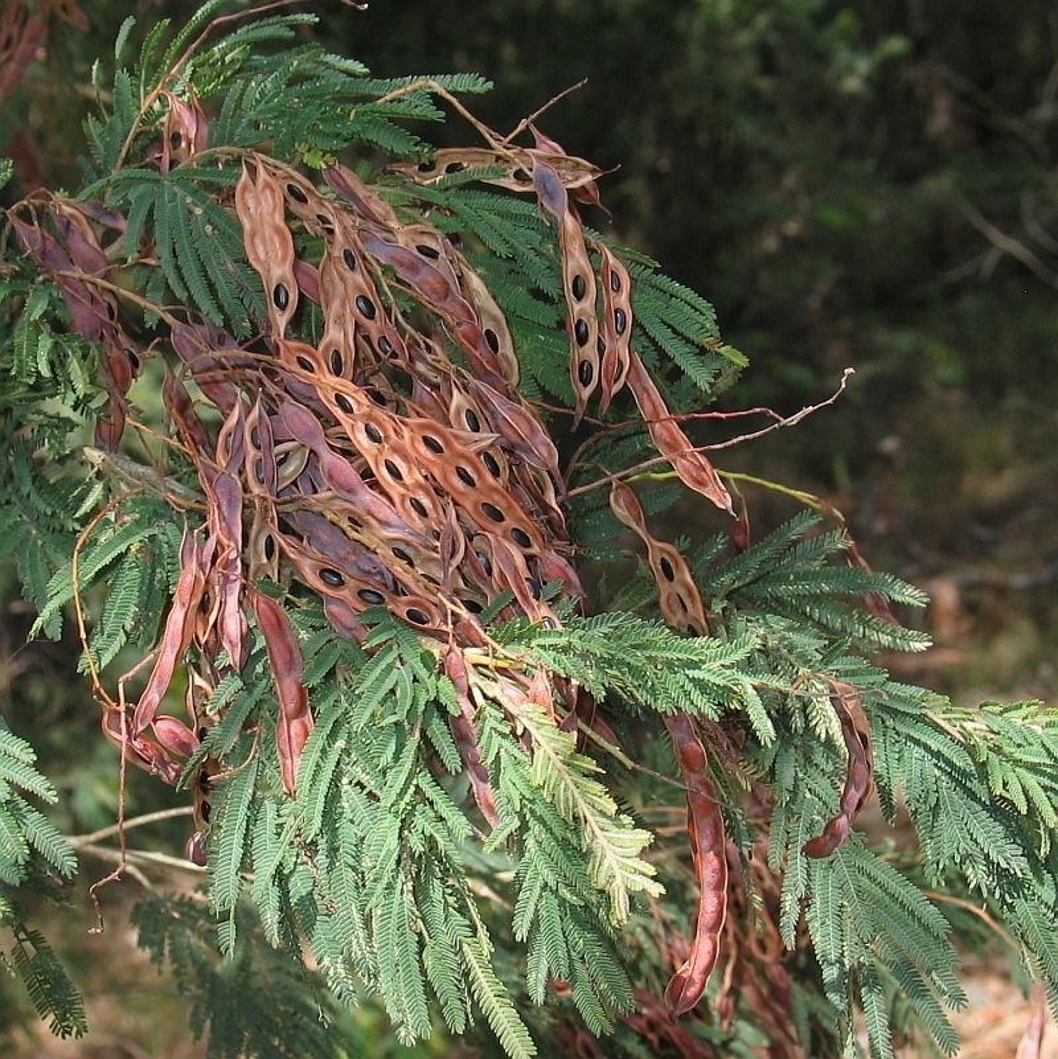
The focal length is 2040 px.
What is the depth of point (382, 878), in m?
0.558
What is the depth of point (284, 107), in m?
0.629
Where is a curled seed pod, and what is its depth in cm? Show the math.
Pixel: (705, 867)
Edge pixels: (684, 714), (697, 1002)
Apparent size = √((697 − 684)² + (1002 − 714)²) = 288 px
True size ≈ 8.3 cm
Depth = focal length × true size ÷ apparent size = 2040 × 8.3 ÷ 288 = 58.8 cm
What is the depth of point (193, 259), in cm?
60.9
